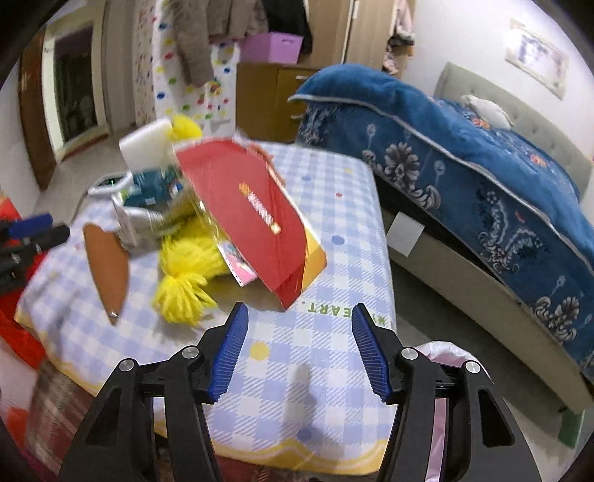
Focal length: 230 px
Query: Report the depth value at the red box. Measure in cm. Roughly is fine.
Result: 18 cm
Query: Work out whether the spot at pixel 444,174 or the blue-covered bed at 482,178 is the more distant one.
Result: The spot at pixel 444,174
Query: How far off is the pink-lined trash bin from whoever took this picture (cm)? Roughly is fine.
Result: 32 cm
